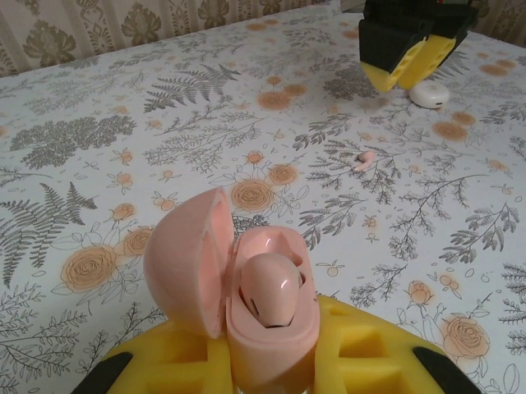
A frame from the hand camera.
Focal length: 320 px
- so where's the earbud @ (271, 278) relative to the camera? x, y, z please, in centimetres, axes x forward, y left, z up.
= [6.6, -0.1, -1.7]
